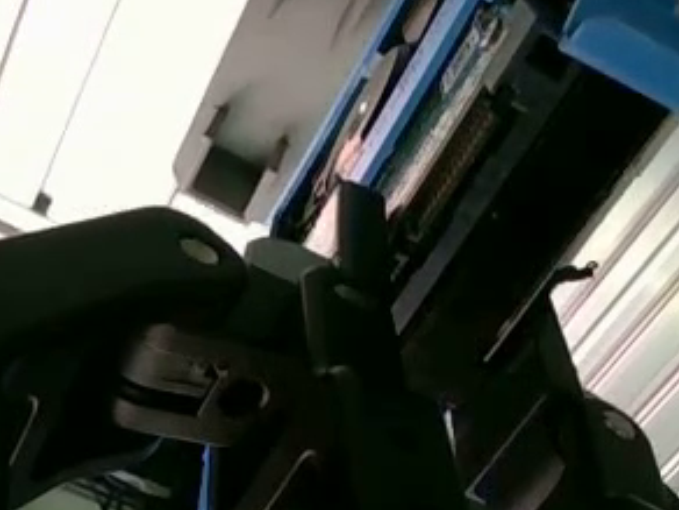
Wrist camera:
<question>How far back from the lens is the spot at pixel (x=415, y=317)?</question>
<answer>About 138 mm from the camera.</answer>
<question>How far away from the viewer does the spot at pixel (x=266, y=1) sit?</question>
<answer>Close to 436 mm.</answer>
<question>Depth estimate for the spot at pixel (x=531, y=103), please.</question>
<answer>Maybe 130 mm.</answer>
